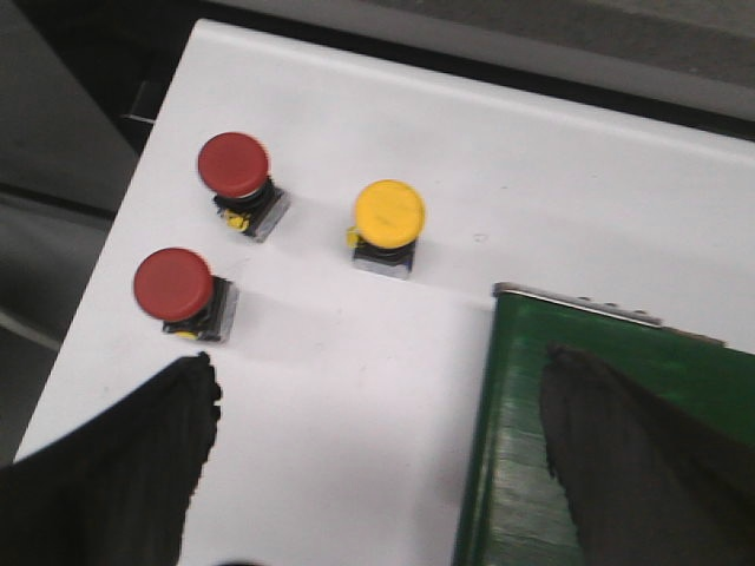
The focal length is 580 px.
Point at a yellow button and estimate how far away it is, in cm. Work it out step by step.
Location: (389, 209)
Endpoints: (355, 214), (424, 214)
Apparent size = 424 - 355 = 69 px
Actual size ≈ 3.6 cm
Distance from the camera = focal length * actual size / apparent size = 580 * 3.6 / 69 = 30.3 cm
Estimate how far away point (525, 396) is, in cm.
27.8
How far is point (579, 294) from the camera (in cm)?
36.4
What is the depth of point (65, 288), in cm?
110.0
